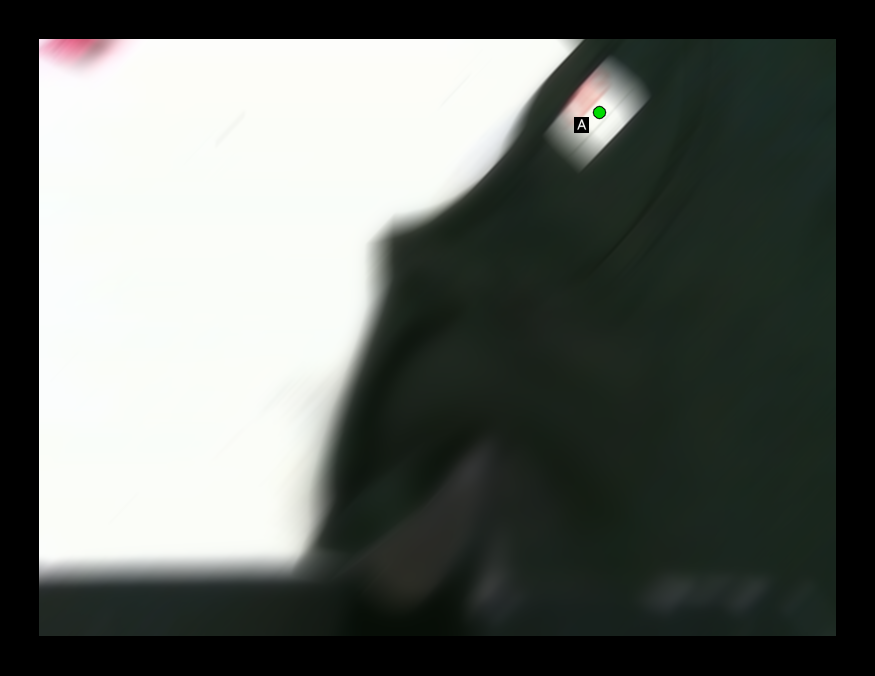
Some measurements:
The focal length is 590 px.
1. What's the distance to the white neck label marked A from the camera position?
24.2 cm.
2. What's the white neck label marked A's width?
3.0 cm.
